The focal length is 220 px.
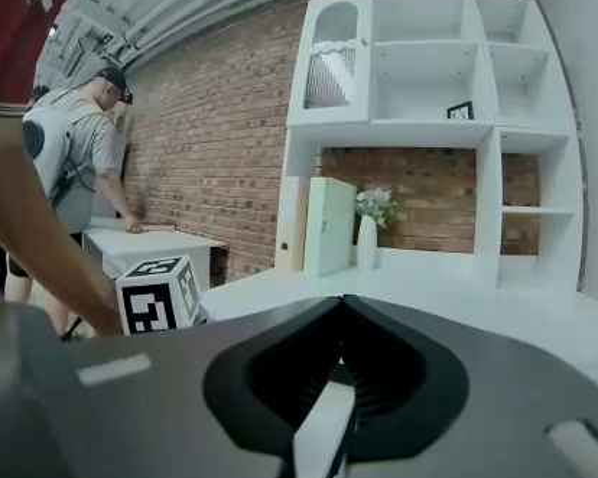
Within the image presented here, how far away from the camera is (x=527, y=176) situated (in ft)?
1.868

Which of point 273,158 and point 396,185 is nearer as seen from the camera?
point 396,185

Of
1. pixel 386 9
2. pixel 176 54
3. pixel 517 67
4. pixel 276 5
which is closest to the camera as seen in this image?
pixel 517 67

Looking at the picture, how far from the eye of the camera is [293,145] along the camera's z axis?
762mm

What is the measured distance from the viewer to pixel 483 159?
0.542 m

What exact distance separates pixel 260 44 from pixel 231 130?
0.642 meters

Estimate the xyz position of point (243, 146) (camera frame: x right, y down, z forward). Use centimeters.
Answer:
(-34.1, -52.5, 121.4)

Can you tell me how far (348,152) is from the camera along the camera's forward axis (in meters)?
0.920

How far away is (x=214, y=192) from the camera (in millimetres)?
1337

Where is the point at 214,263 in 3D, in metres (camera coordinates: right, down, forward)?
(-0.519, 0.158, 1.372)

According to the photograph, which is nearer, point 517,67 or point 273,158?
point 517,67

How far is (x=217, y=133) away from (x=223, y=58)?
632 millimetres

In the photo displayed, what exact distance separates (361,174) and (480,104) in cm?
55.6

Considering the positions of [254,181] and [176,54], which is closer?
[254,181]

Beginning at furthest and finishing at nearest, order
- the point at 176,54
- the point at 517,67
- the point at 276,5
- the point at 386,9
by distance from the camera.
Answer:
the point at 176,54 > the point at 276,5 > the point at 386,9 > the point at 517,67

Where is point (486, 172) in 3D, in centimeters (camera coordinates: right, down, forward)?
(61.0, -19.9, 53.0)

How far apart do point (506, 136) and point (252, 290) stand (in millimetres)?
884

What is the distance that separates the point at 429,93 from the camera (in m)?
0.671

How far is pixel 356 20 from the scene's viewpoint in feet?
1.832

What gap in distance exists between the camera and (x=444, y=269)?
726 millimetres

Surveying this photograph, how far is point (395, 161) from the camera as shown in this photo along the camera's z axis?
0.831 m

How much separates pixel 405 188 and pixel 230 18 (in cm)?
197.0

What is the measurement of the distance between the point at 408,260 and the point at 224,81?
158.5 centimetres
